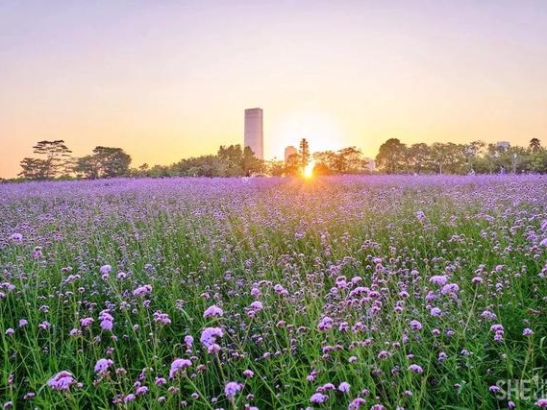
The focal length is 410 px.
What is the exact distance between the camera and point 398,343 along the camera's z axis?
2024 millimetres

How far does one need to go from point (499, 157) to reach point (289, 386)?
1443 inches

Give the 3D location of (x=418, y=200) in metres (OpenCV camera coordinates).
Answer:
(2.71, -0.09, 7.68)

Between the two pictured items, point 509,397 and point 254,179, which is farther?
point 254,179

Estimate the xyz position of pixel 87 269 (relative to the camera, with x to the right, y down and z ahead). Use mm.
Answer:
(-1883, 654, 4177)

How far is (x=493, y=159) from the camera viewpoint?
3374 cm

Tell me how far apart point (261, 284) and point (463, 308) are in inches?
63.4

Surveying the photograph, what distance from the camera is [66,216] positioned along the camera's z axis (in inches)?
294

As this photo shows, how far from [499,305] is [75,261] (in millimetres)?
4275

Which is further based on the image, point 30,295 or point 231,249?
point 231,249

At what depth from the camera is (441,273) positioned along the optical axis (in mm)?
3816

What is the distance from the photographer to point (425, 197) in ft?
26.2

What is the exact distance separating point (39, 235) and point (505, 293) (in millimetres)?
5732

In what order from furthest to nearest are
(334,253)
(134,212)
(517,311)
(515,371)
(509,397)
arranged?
(134,212)
(334,253)
(517,311)
(515,371)
(509,397)

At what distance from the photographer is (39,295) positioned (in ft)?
12.8

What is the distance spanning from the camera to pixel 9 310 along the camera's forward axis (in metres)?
3.66

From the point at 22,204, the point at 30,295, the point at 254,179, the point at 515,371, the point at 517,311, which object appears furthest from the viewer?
the point at 254,179

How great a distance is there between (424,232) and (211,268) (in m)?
2.65

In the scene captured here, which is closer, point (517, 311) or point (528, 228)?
point (517, 311)

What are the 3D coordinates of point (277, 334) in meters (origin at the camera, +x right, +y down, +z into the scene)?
(0.03, 0.99, 3.15)

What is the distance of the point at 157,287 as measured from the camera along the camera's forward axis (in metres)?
3.88

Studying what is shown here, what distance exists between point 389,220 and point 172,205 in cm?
471

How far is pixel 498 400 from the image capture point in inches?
80.2
